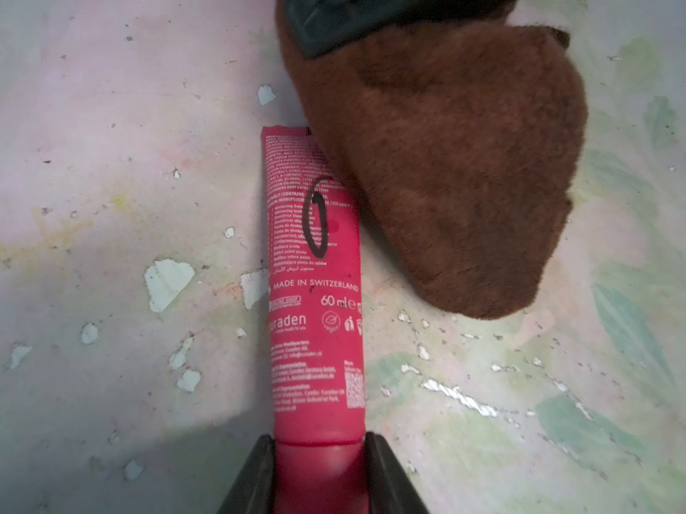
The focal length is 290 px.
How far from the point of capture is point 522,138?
97mm

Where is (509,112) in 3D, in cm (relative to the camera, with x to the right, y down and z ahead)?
(4.9, -4.0, 9.3)

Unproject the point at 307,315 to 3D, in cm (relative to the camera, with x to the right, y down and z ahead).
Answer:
(-1.2, 1.8, 9.4)

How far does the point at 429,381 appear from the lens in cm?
11.5

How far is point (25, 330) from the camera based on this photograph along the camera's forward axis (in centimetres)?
9.3

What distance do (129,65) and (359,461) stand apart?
186 mm

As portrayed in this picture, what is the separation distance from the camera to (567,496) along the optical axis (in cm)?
11.2

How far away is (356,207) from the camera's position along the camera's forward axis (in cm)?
11.9

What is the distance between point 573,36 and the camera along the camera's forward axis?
0.203 m

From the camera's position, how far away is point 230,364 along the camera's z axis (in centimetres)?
10.2

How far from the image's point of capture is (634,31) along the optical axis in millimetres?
216

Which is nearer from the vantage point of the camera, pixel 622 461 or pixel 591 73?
pixel 622 461

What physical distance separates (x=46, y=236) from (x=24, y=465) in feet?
0.246

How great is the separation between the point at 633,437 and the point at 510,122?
0.432ft

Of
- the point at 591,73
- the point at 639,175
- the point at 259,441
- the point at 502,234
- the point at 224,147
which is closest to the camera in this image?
the point at 259,441

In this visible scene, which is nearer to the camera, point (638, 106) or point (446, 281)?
point (446, 281)

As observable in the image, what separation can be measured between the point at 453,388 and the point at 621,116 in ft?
0.618
